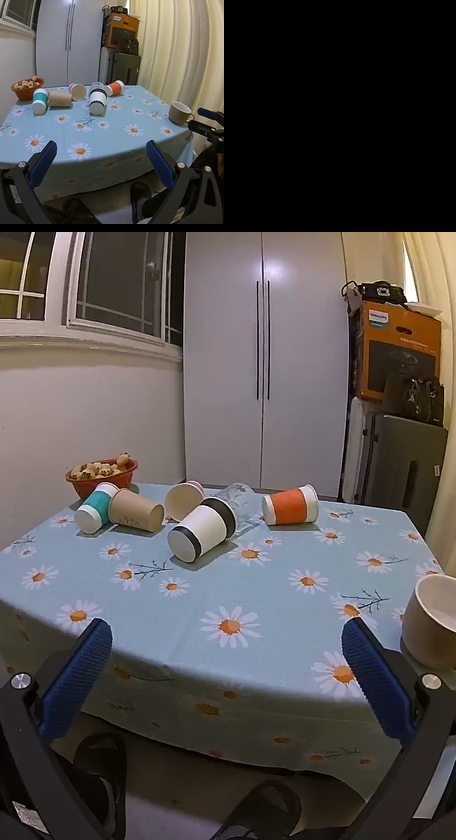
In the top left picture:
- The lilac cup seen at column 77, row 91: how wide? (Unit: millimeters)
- 79 mm
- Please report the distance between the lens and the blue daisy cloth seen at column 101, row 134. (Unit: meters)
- 0.322 m
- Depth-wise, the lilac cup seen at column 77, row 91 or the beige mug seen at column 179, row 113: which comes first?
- the beige mug
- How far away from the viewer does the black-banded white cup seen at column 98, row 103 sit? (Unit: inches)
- 14.9 in
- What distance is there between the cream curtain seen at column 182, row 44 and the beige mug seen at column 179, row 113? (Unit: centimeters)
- 87.1 cm
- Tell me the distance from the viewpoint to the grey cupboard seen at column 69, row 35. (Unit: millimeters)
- 1313 mm
